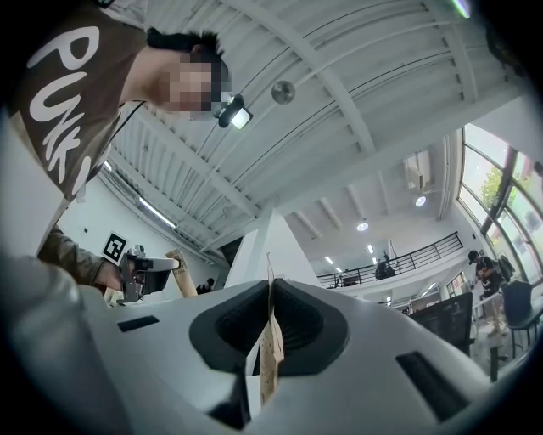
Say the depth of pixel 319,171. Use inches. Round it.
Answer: 63 in
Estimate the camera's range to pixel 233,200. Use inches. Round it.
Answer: 81 in
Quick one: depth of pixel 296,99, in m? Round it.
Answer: 1.07 m
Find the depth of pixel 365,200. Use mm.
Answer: 5215 mm
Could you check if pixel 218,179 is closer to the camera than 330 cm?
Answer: yes
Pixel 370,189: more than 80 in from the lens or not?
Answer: yes
